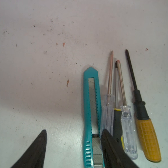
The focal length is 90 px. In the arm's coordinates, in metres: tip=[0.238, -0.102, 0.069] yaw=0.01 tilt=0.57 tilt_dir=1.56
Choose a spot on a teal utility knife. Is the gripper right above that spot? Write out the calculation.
Teal utility knife: pixel (91, 108)
Going straight down, the gripper lands at: (71, 119)
Gap right in the image ≈ 0.031 m
Gap up in the image ≈ 0.018 m
Image right, in the arm's axes = (cos(yaw), sin(yaw)) = (cos(0.01), sin(0.01)) = (1.000, 0.010)
Image up, in the arm's axes = (-sin(yaw), cos(yaw)) = (-0.010, 1.000)
Move = gap right × image right + gap up × image up = 0.031 × (1.000, 0.010) + 0.018 × (-0.010, 1.000) = (0.031, 0.018) m
Target = tip + move = (0.238, -0.102) + (0.031, 0.018) = (0.269, -0.084) m
Length of the move = √(0.031² + 0.018²) = 0.036 m
Lined up (within 0.02 m)? 0.036 ≥ 0.02, so no
